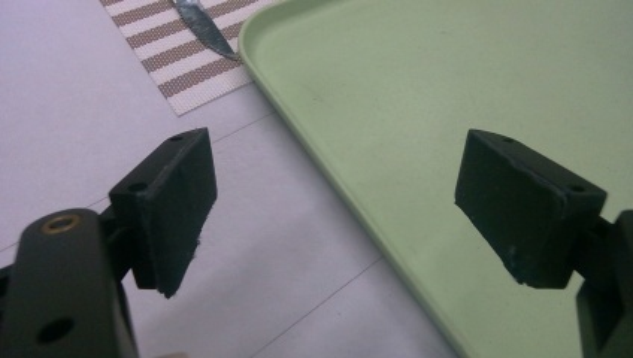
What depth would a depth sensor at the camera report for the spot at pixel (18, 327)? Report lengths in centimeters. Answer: From the viewpoint of this photo, the spot at pixel (18, 327) is 4.6 centimeters away.
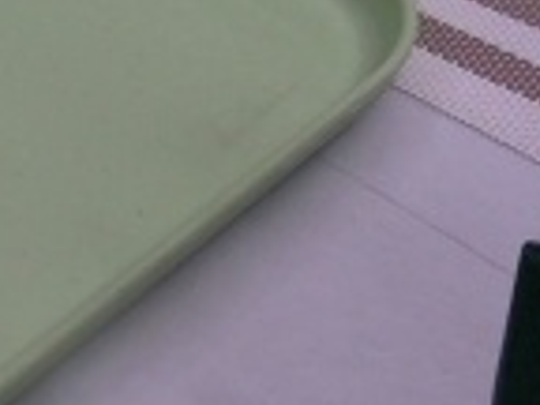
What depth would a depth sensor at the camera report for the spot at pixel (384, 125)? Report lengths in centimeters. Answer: From the viewpoint of this photo, the spot at pixel (384, 125) is 18.8 centimeters away.
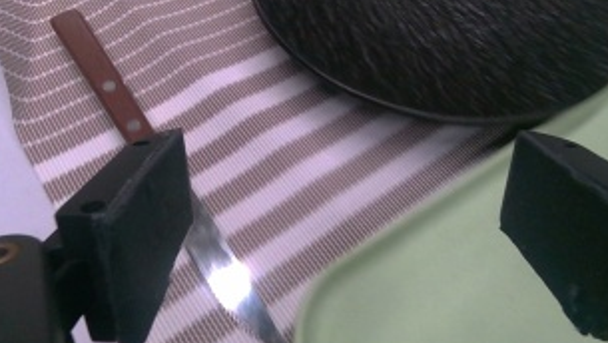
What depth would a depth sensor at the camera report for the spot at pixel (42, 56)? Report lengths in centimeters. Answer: From the viewpoint of this photo, the spot at pixel (42, 56) is 22.7 centimeters away.
